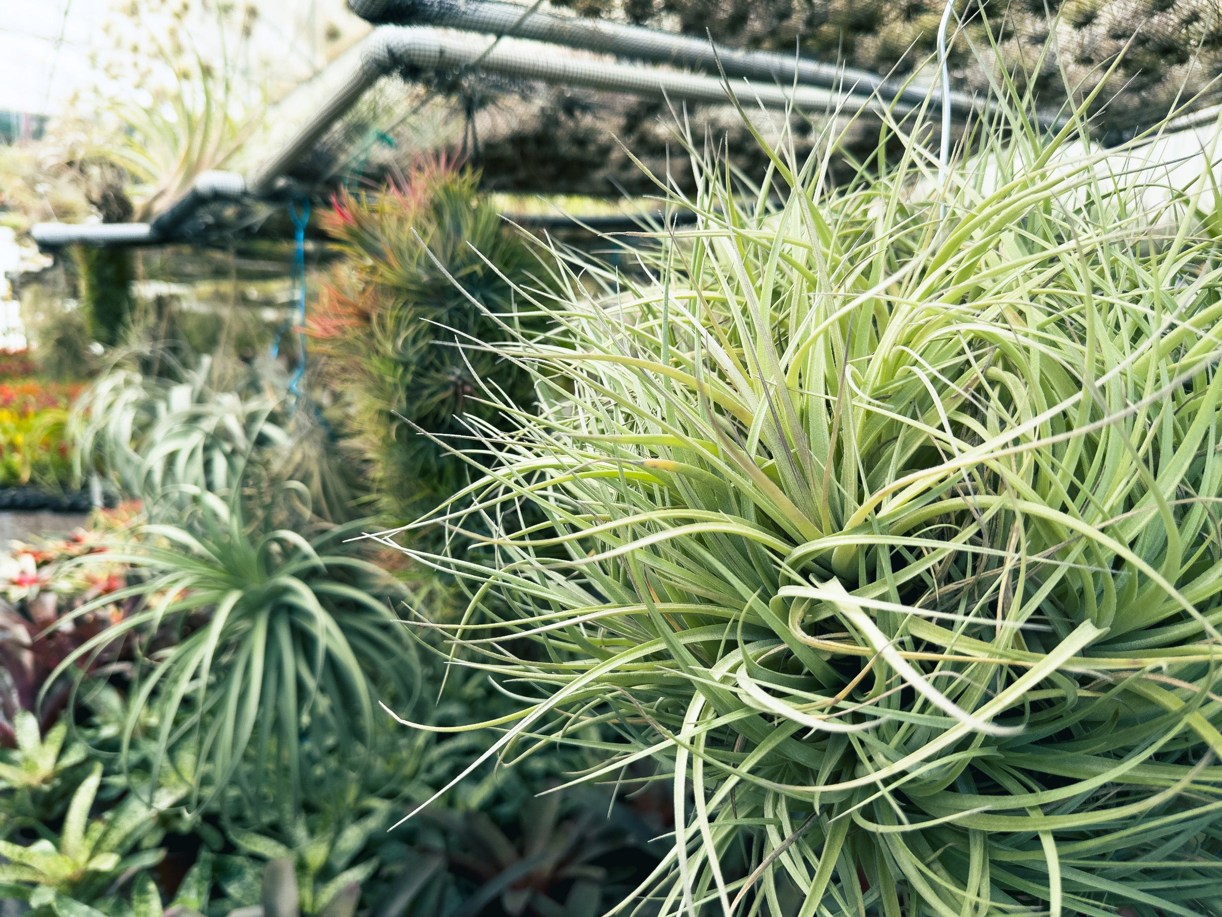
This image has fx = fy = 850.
Operator: What would you say the width of the rosette of leaves at (257, 649) is? No need to be exact.
Robot: 13in
Operator: Please tell me the depth of the rosette of leaves at (257, 649) as seen from the camera. No need to be exact.
Robot: 33in
